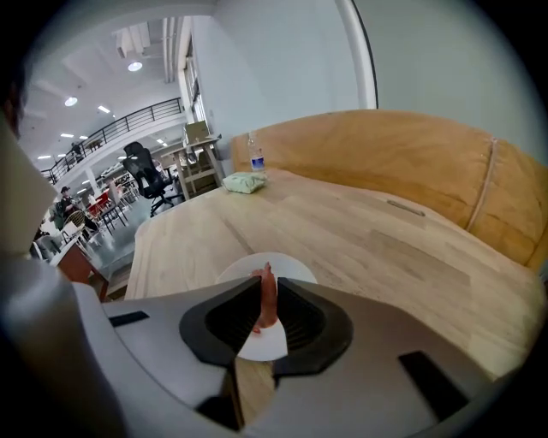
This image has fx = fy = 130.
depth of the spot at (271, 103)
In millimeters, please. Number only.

655

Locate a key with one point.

key not visible

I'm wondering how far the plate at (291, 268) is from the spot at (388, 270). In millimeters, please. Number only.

162

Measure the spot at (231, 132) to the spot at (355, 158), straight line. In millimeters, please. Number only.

1336

